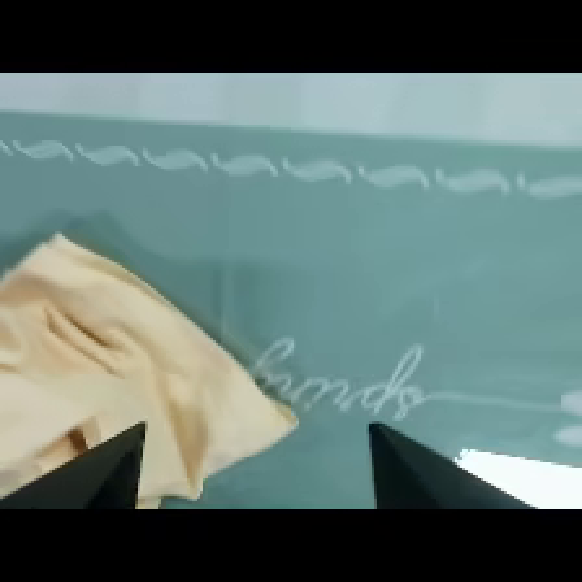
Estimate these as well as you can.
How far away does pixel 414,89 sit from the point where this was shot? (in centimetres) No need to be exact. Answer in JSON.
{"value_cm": 28}
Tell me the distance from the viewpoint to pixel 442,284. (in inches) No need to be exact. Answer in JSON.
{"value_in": 12}
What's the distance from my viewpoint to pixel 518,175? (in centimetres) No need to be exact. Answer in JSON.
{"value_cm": 28}
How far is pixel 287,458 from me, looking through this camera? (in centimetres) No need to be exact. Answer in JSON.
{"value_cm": 37}
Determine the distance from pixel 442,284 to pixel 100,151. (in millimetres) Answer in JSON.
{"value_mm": 193}
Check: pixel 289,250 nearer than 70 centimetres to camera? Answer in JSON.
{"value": true}
